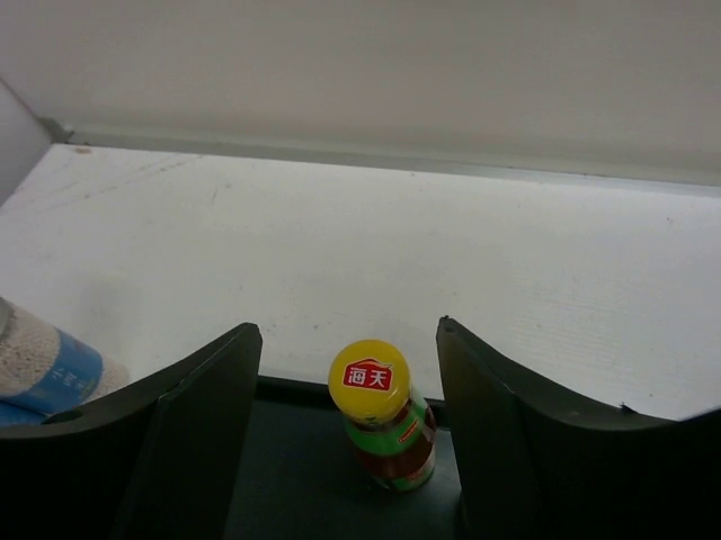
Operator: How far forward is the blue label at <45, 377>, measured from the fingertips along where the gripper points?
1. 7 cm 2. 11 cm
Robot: 1
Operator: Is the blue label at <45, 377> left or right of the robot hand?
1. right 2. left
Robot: 2
